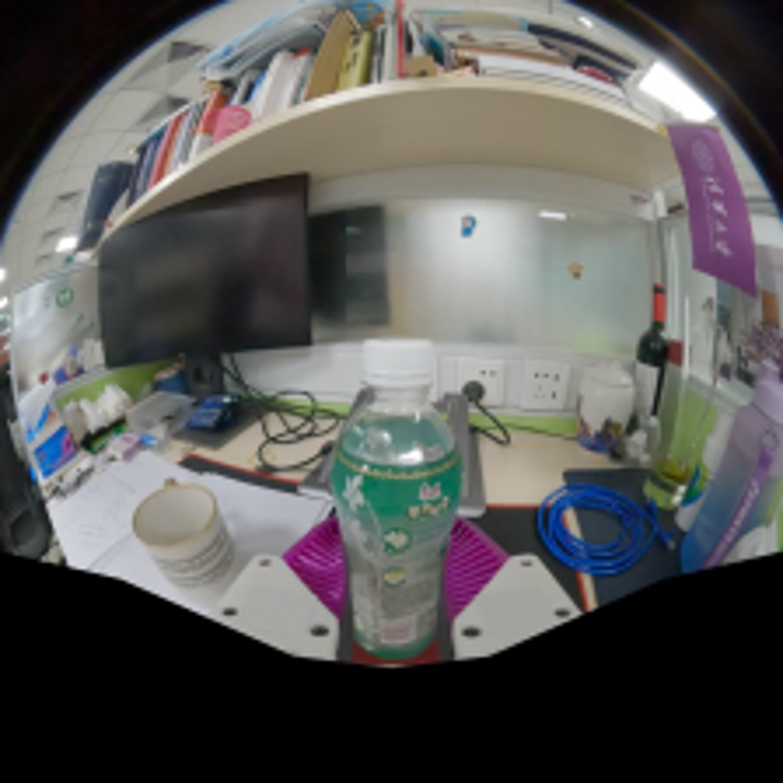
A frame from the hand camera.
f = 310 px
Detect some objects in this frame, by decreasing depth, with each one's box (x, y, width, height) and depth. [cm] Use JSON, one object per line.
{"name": "black cable", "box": [224, 353, 119, 119], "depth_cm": 54.8}
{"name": "black computer monitor", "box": [98, 175, 213, 192], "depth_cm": 45.6}
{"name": "silver laptop", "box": [297, 388, 189, 129], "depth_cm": 43.7}
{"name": "white jar", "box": [577, 364, 59, 87], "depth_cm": 35.3}
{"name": "blue cable coil", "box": [538, 486, 137, 91], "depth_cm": 22.3}
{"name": "beige ceramic mug", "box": [133, 479, 101, 112], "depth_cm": 21.9}

